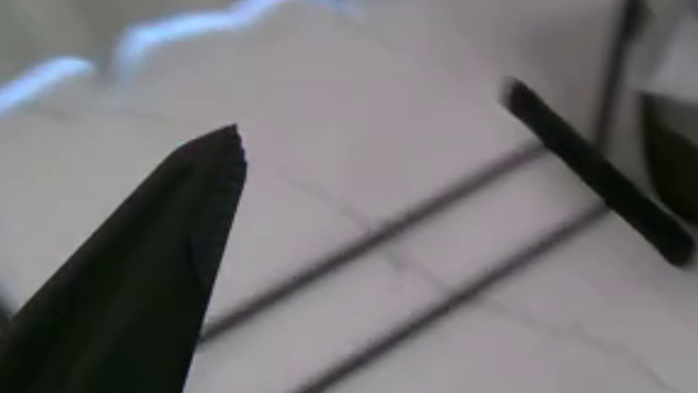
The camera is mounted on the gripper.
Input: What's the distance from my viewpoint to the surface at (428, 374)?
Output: around 98.2 centimeters
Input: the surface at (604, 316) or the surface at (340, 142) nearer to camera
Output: the surface at (604, 316)
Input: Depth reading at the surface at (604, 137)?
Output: around 106.6 centimeters
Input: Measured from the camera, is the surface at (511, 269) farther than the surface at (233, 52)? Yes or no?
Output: no
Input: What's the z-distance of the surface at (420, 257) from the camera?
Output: around 108.6 centimeters
